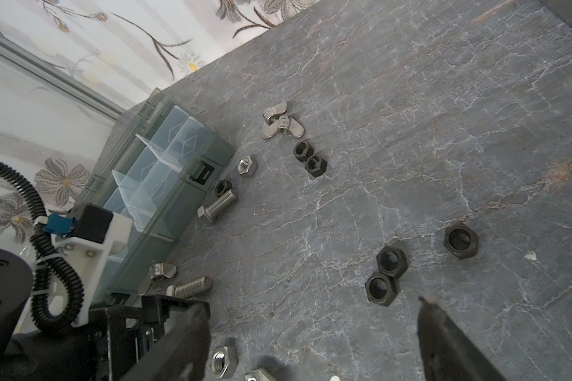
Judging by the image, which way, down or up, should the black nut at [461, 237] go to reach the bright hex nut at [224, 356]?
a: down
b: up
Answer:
a
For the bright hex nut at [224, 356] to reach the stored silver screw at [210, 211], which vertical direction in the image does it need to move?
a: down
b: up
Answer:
b
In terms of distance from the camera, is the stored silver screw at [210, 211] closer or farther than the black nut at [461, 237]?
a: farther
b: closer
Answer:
a
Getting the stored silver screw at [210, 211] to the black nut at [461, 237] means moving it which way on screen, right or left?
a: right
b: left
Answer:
a
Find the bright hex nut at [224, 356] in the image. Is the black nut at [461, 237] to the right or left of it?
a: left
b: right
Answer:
b
